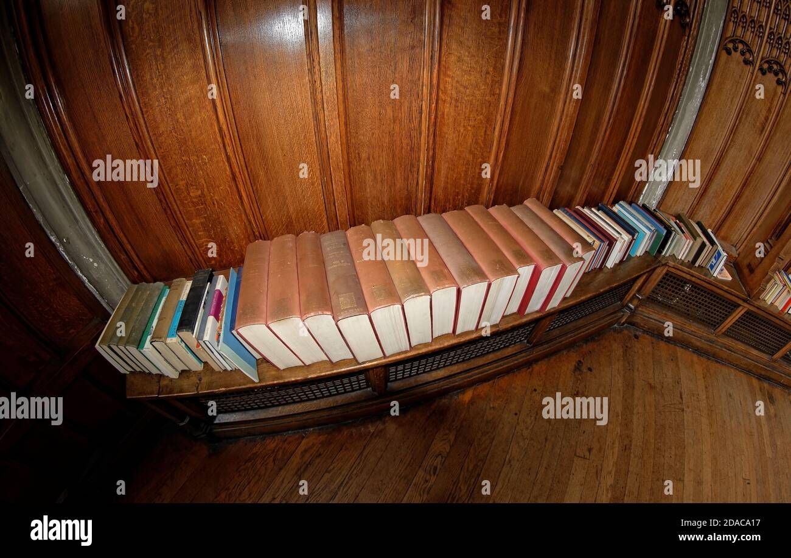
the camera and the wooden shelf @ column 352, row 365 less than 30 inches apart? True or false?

false

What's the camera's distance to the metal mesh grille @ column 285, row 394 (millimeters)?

It's about 1131 millimeters away.

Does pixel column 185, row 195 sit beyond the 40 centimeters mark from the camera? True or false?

true

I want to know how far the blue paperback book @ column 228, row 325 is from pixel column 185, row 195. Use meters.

It's about 0.331 meters.

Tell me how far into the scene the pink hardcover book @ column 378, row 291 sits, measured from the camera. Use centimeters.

85.4 centimeters or so.

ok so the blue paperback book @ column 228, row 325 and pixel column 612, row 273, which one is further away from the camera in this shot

Pixel column 612, row 273 is farther.

